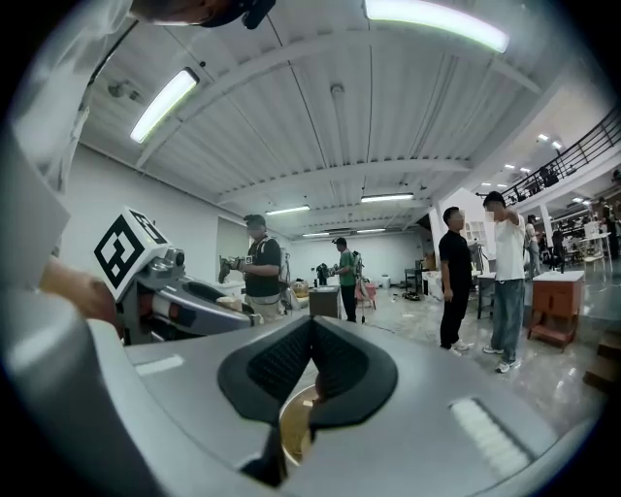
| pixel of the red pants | Red pants not found |
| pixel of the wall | (179, 199) |
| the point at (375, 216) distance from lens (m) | 4.78 |
